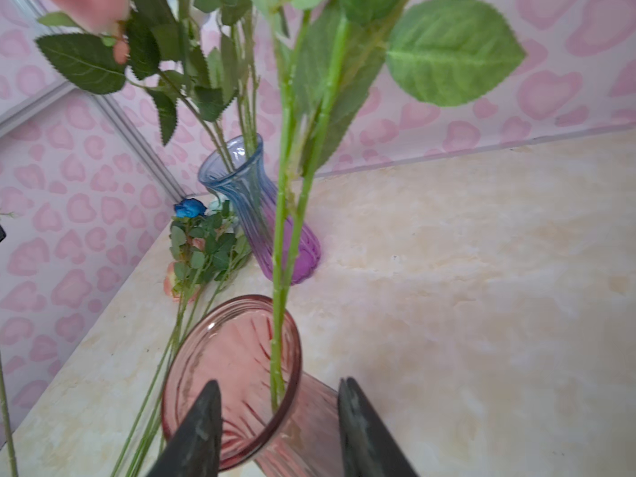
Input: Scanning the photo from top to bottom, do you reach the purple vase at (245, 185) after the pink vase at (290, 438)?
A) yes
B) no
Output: B)
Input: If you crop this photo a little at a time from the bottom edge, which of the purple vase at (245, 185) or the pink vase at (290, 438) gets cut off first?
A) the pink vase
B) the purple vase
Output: A)
